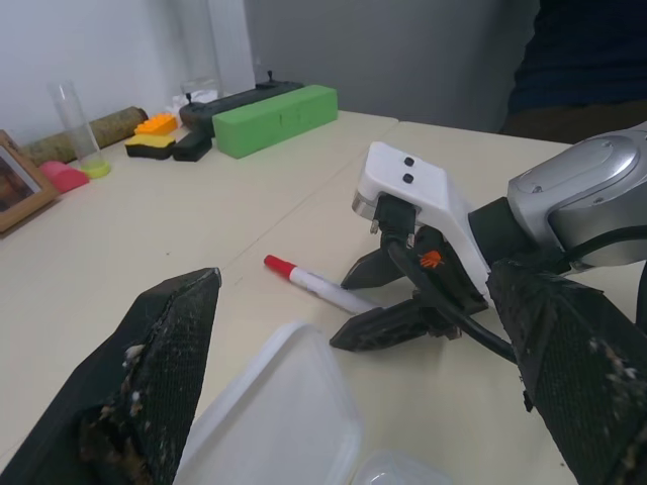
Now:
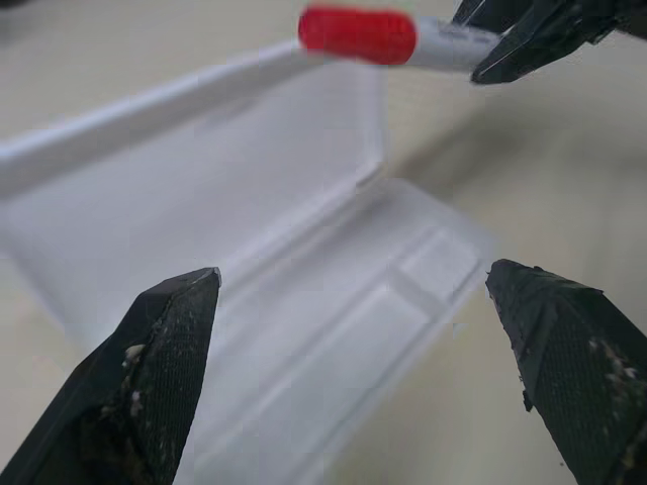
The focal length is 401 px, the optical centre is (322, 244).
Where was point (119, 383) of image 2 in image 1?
on the gripper
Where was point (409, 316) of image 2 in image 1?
out of view
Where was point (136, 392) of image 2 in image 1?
on the gripper
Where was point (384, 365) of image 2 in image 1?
out of view
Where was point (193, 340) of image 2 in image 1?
on the gripper
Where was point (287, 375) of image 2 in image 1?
out of view
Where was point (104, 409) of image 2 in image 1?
on the gripper
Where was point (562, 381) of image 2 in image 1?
on the gripper
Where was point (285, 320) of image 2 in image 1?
out of view
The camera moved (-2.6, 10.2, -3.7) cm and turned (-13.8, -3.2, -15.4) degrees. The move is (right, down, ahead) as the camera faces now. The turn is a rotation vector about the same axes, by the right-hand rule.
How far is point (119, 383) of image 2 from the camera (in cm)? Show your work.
In image 1: it moves with the camera, so can't triangulate
Depth by eye ≈ 5.7 cm
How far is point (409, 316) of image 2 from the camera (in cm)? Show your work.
In image 1: out of view, so can't triangulate
Depth by eye ≈ 22.3 cm
